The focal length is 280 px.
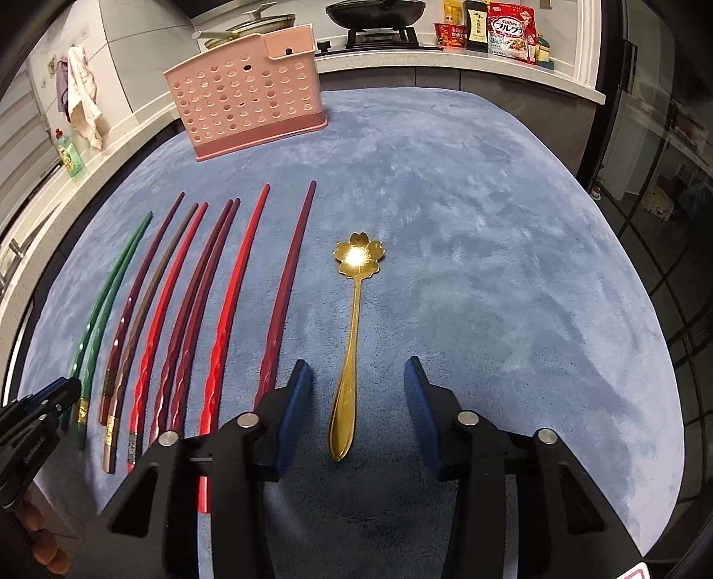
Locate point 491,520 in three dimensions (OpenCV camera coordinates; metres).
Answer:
(0.028, 0.047, 0.040)

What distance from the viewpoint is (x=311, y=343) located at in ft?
0.44

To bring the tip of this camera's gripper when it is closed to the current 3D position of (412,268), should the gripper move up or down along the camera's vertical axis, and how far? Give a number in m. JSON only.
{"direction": "up", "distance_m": 0.054}

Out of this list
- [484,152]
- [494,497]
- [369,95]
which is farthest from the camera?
[369,95]

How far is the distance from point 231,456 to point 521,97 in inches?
35.69

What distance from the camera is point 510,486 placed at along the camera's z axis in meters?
0.09

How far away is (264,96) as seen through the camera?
0.24 meters

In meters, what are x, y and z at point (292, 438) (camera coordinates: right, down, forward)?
(-0.022, 0.046, 0.082)

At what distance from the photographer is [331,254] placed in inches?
6.54

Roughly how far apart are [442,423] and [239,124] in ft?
1.17

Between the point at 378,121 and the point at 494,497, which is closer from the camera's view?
the point at 494,497

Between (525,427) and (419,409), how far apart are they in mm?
57

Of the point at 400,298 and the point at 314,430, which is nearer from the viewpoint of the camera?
the point at 314,430

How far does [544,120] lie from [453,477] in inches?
37.00

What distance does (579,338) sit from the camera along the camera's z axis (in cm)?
11.8

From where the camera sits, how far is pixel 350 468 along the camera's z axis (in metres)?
0.10

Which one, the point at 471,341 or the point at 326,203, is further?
the point at 326,203

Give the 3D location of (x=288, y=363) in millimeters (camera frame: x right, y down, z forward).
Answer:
(-34, 31, 129)

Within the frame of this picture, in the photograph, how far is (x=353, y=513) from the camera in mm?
89

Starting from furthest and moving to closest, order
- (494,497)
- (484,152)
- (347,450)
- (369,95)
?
(369,95), (484,152), (347,450), (494,497)

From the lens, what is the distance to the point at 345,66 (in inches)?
19.03

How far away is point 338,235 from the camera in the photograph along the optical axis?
17.4cm

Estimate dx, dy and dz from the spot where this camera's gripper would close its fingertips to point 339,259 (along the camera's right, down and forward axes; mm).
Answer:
(-12, -59, 28)

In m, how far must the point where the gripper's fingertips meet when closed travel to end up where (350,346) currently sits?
0.01

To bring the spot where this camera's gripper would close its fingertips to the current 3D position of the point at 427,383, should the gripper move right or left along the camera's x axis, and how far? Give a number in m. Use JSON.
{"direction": "right", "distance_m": 0.025}

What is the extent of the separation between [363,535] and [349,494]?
0.066 feet

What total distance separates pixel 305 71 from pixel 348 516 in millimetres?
376
